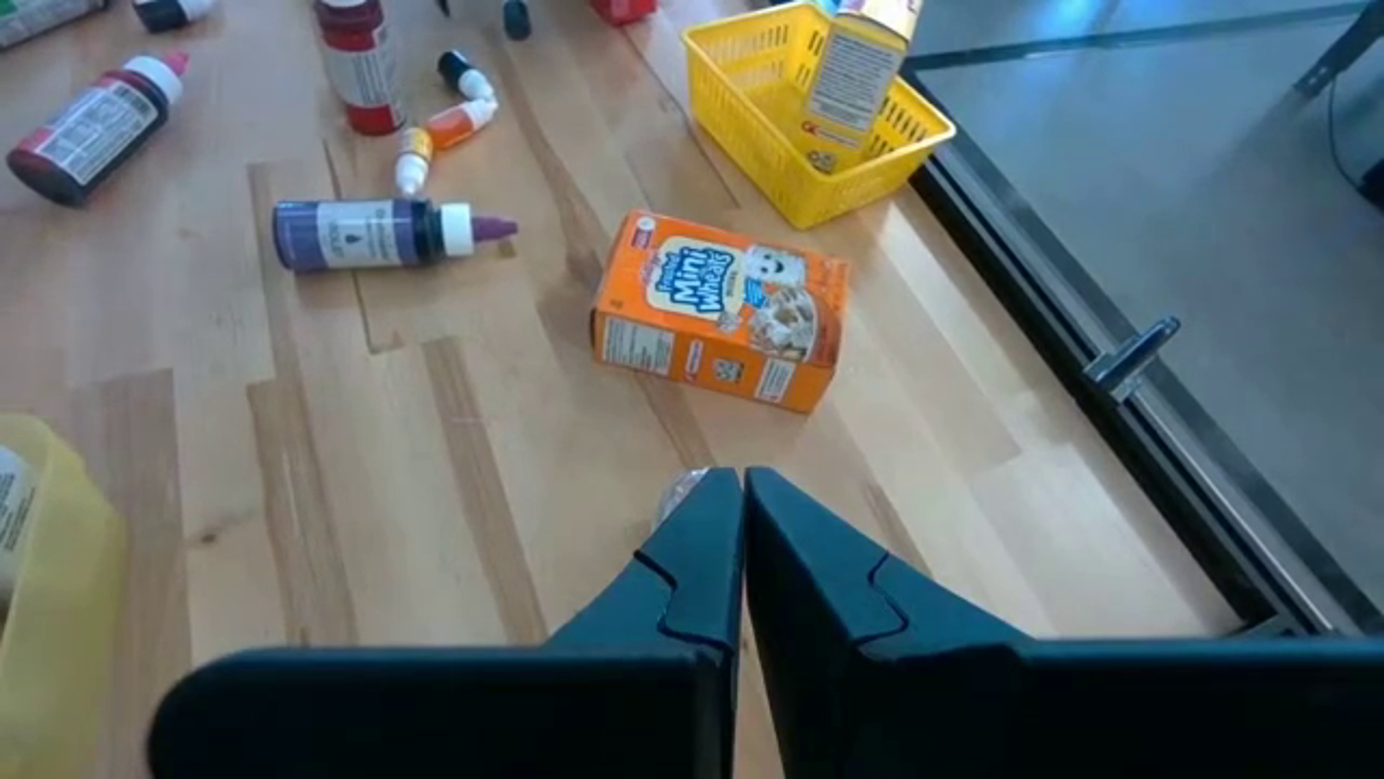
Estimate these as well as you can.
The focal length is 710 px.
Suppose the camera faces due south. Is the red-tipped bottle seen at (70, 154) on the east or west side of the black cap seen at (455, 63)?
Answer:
east
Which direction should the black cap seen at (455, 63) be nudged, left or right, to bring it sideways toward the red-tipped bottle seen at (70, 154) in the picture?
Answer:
left
